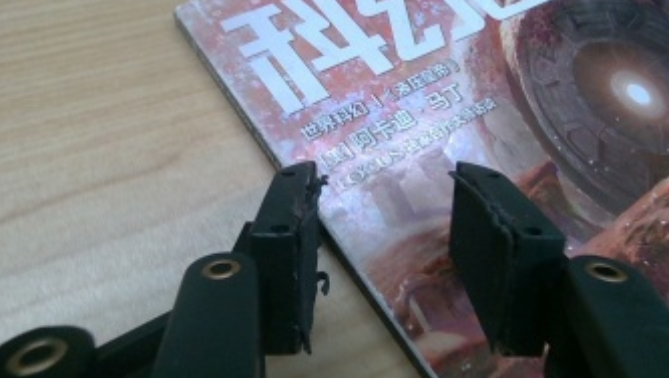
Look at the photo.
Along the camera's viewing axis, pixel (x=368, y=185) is 10.2 cm out.
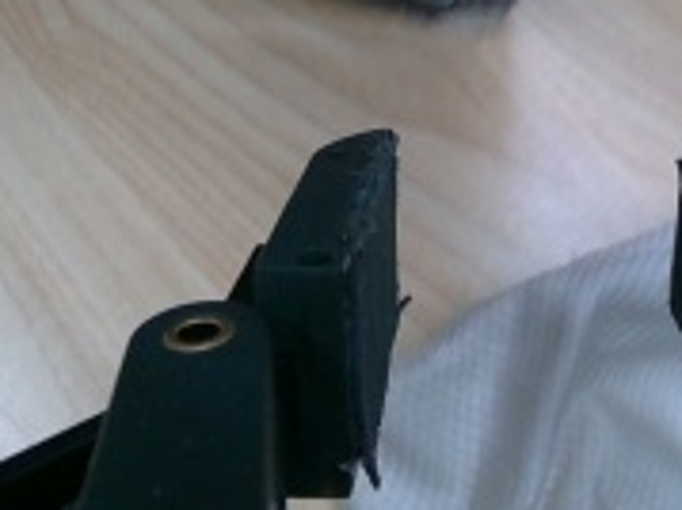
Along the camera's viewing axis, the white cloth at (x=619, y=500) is 20.1 cm out.
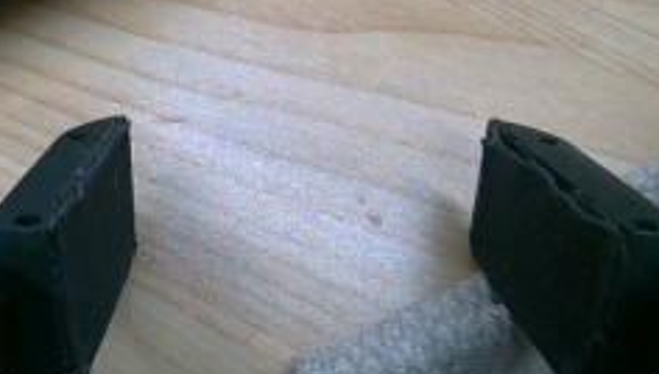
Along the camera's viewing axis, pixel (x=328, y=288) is 10.4 cm out.
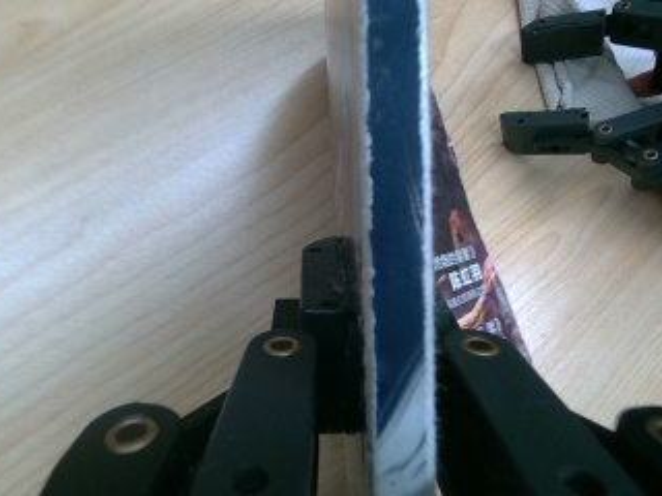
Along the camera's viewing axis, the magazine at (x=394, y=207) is 5.4 cm out.
